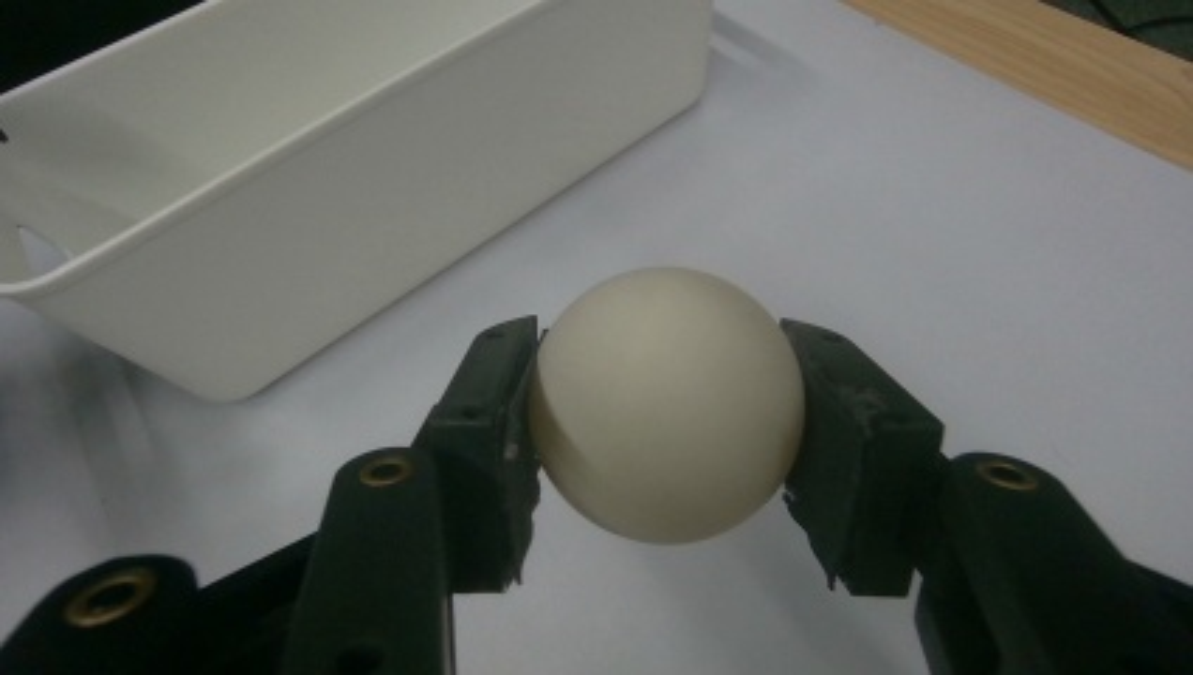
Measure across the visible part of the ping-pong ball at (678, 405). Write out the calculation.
Actual span ≈ 3.8 cm
Endpoints: (530, 405), (803, 405)
Span in pixels = 803 - 530 = 273 px
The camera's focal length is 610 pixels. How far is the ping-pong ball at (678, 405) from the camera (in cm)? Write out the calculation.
Distance from the camera = focal length * actual span / span in pixels = 610 * 3.8 / 273 = 8.5 cm
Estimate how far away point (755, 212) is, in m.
0.27
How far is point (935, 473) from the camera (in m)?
0.07
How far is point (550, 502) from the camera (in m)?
0.21
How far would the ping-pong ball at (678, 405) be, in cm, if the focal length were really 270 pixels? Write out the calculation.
Distance from the camera = focal length * actual span / span in pixels = 270 * 3.8 / 273 = 3.8 cm
